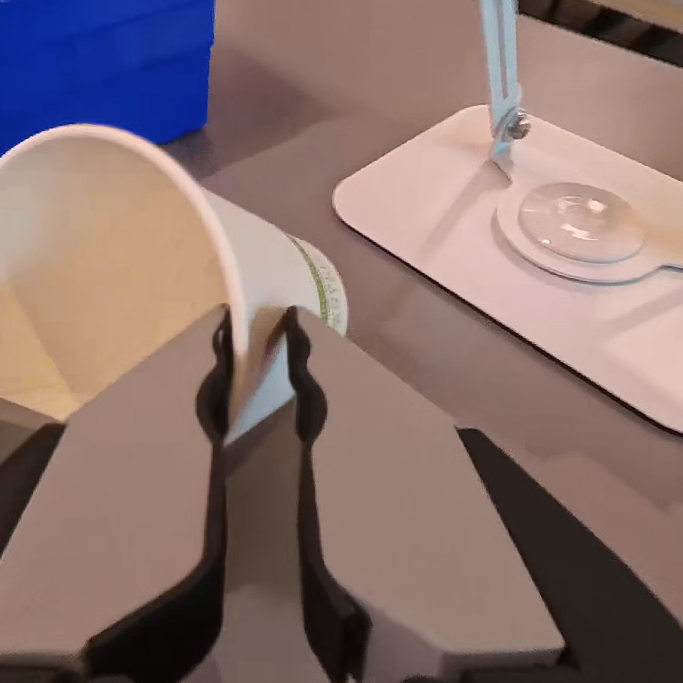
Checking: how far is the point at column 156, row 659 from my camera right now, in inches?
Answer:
approximately 2.6 in
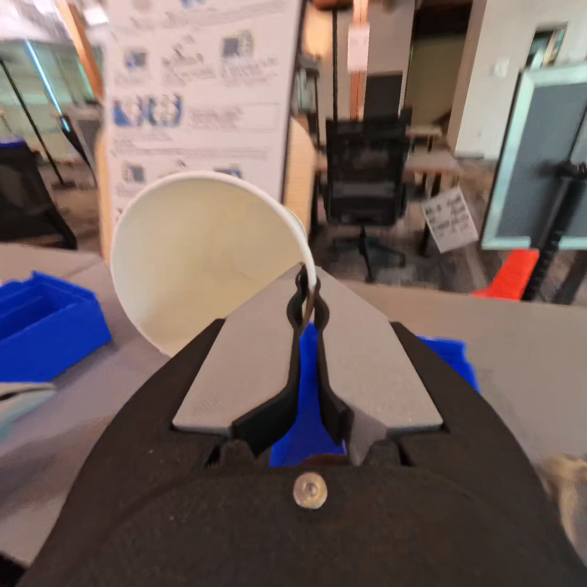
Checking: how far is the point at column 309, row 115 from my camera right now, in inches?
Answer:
approximately 160.2 in
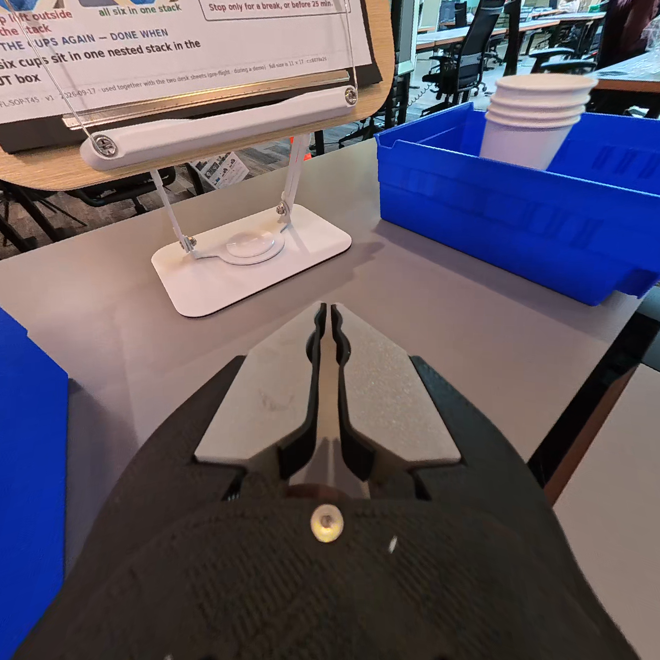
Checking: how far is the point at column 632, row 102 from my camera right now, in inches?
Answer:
approximately 46.4 in
